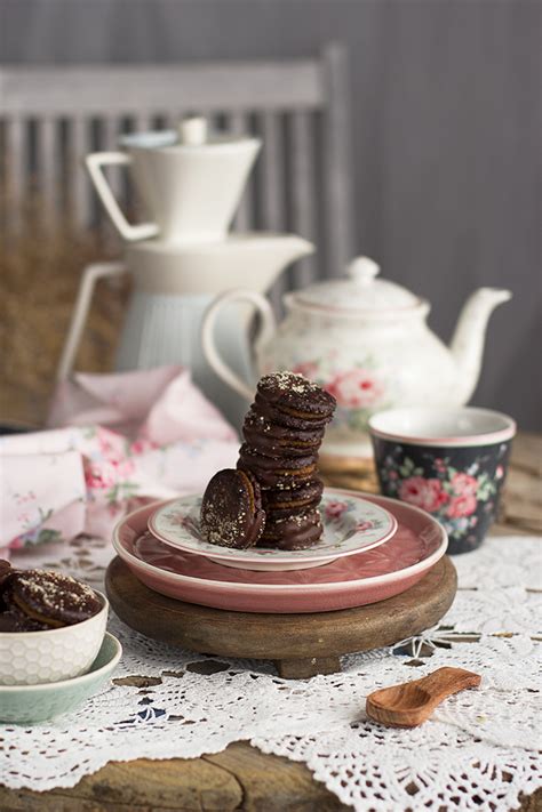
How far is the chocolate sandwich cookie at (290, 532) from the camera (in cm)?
113.2
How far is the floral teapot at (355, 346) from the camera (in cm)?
147.5
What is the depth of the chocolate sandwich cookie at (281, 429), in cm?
112.5
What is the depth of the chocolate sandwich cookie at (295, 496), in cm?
113.4
